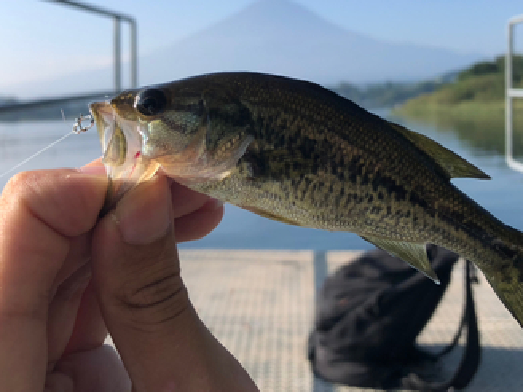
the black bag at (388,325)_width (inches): 12.0
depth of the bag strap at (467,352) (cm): 130.6
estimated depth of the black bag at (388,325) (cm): 137.2
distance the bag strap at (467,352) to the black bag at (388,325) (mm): 177
